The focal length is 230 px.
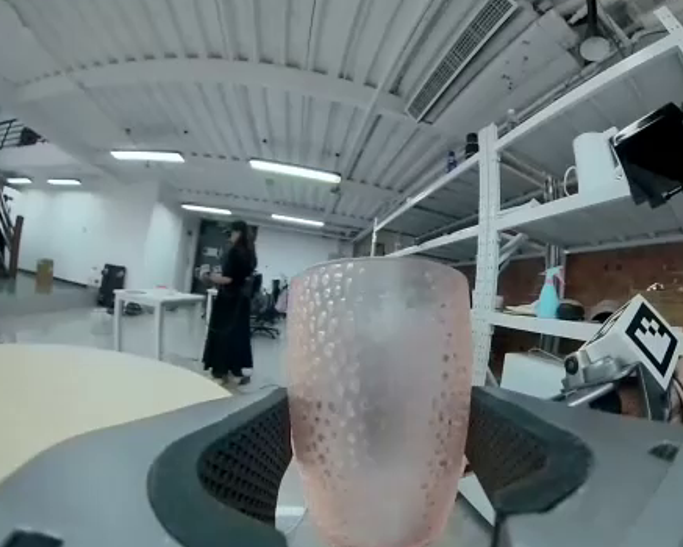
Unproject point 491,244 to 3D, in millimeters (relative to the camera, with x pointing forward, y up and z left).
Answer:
(929, 134, -674)

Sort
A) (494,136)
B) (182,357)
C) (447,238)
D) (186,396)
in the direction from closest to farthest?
(186,396) < (494,136) < (447,238) < (182,357)

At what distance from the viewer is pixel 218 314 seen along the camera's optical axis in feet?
6.788

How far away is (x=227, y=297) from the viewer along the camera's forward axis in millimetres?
2080

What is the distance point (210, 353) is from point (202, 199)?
446.2 centimetres

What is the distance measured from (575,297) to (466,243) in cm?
71.8

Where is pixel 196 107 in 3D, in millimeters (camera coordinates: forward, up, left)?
(2350, 1981, 1817)

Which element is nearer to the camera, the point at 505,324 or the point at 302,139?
the point at 505,324

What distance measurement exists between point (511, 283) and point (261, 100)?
9.908 ft

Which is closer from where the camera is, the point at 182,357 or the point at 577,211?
the point at 577,211

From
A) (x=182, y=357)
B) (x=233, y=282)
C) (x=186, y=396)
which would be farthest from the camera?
(x=182, y=357)

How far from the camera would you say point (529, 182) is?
1131 mm

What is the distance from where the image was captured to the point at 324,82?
6.005 ft

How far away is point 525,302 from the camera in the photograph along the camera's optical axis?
50.33 inches

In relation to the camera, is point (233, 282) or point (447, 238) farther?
point (233, 282)

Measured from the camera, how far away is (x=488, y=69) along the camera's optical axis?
110.3 cm

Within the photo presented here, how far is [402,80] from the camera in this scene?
1.752 m

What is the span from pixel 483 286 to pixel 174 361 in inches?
124.41

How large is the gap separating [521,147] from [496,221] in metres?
0.437

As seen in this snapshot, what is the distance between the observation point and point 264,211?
5.303 metres

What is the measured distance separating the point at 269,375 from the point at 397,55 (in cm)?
321.0

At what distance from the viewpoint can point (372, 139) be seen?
274.6cm

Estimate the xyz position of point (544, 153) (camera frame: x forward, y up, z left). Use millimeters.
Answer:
(863, 630, -1015)
